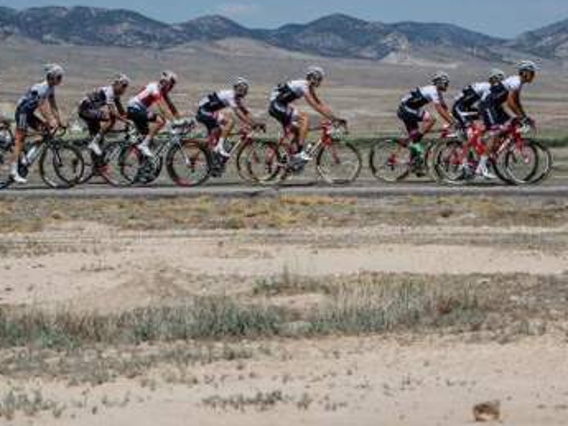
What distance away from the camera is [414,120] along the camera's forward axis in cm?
2449

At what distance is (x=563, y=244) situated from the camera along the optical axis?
16.7m

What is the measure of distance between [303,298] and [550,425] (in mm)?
4942

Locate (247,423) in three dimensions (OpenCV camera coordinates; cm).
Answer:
(-21, 124, 836)

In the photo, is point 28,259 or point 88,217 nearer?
point 28,259

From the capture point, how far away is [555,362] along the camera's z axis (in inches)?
393

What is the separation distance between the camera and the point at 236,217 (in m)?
20.2

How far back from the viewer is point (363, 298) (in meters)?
12.6

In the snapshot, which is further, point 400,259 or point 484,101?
point 484,101

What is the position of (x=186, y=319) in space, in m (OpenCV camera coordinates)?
(-0.78, 0.86, 11.46)

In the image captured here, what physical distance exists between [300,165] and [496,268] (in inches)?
403

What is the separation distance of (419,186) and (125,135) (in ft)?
17.0

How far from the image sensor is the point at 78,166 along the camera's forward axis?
25.3 metres

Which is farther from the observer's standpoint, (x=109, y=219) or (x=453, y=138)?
(x=453, y=138)

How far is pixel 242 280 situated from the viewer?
1424cm

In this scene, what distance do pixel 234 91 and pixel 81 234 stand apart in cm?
576

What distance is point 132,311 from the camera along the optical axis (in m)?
12.3

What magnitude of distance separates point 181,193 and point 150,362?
13.5 metres

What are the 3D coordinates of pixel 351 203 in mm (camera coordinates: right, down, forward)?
(1045, -153, 22104)

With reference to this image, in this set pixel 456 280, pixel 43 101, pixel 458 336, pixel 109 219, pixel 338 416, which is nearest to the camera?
pixel 338 416

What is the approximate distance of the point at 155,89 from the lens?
2356 centimetres

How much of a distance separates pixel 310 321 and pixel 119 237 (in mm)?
7020

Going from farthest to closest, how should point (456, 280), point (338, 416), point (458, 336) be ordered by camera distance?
point (456, 280)
point (458, 336)
point (338, 416)
